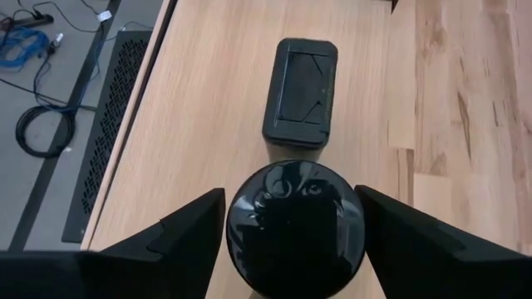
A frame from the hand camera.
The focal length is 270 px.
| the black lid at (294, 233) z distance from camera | 8.4 centimetres |
